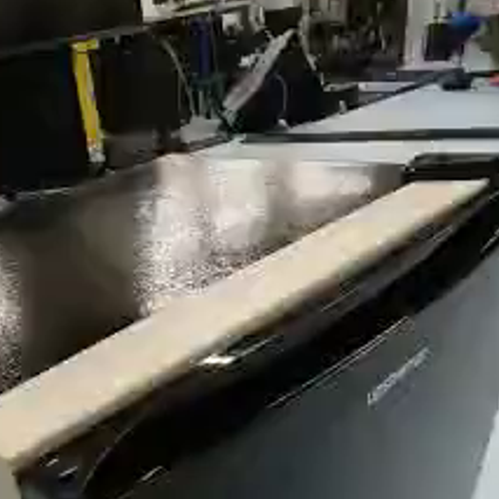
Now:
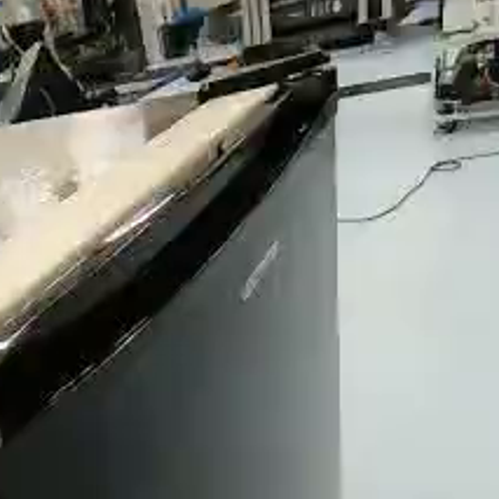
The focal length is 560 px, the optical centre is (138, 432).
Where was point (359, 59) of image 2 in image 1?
out of view
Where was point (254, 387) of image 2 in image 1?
[361, 478]
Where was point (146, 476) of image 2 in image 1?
out of view
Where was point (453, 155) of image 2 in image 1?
out of view
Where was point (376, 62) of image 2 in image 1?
out of view
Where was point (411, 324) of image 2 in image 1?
out of view
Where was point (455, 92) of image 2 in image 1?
out of view
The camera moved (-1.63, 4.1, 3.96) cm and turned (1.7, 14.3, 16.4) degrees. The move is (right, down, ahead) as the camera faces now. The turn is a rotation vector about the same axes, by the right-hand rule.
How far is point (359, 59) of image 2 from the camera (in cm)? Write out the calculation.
Same point in image 1: out of view, so can't triangulate
Depth by eye ≈ 461.0 cm
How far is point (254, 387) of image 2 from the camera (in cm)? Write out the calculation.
Same point in image 1: (361, 478)
Lens distortion: small
Corrected for the turn = (361, 478) rotated by (-1.7, -14.3, -16.4) degrees = (219, 449)
Disparity in y = 449 - 387 = 62 px
Pixels from centre = 449 - 432 = 17 px
Depth = (focal length * move down - pixels from centre * move ahead) / disparity = (560 * 4.1 - 17 * 3.96) / 62 = (2296 - 67.32) / 62 = 2228.68 / 62 = 35.9 cm
